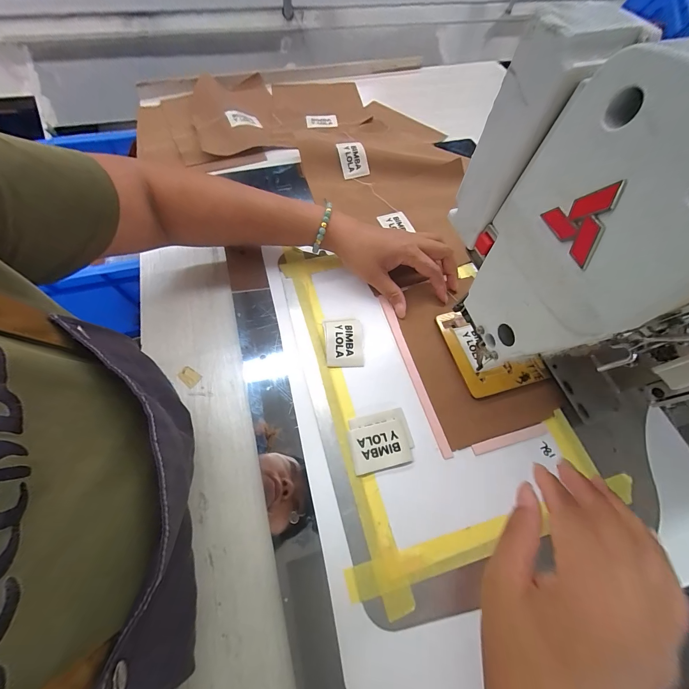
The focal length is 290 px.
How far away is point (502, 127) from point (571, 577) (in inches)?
10.13

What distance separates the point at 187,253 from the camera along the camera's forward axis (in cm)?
40.6

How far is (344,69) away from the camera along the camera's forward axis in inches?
24.71

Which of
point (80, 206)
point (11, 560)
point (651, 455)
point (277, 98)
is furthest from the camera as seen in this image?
point (277, 98)

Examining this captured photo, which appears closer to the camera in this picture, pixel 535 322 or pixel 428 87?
pixel 535 322

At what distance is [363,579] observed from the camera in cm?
24.1

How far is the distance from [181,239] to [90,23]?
3.148 feet

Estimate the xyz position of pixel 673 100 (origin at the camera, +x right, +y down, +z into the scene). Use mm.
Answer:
(123, -91, 108)

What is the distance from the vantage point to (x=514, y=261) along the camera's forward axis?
0.631 feet

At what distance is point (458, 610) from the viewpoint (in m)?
0.235

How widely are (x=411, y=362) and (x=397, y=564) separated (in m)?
0.187

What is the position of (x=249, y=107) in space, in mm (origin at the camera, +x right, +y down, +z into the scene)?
(-192, -479, 587)

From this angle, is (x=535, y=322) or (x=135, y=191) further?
(x=135, y=191)

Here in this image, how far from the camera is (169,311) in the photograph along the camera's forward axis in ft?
1.201

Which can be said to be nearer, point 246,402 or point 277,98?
point 246,402

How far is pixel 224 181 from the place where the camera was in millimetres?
327

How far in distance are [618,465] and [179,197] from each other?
20.90 inches

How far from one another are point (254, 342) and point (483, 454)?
27.0 centimetres

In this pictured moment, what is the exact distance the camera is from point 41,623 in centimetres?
13.7

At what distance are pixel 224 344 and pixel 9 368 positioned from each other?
0.634ft

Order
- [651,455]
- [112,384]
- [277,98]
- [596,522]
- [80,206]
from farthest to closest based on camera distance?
[277,98] → [651,455] → [80,206] → [112,384] → [596,522]

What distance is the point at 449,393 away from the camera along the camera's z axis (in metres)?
0.314

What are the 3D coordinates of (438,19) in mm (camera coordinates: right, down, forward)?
(311, -1073, 960)
